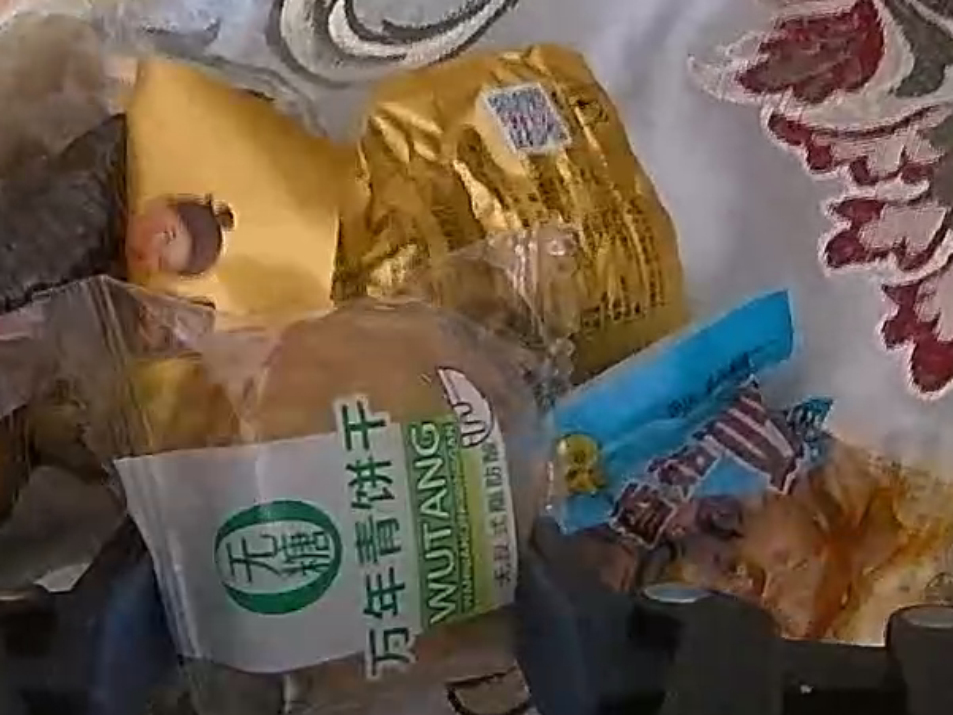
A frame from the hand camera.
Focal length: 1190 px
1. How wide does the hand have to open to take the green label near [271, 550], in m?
0.013 m
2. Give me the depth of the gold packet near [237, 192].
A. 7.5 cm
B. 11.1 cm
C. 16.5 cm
C
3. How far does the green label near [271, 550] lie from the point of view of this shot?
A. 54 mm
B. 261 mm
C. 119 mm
C
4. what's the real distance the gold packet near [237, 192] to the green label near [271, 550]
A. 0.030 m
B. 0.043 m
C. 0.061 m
C
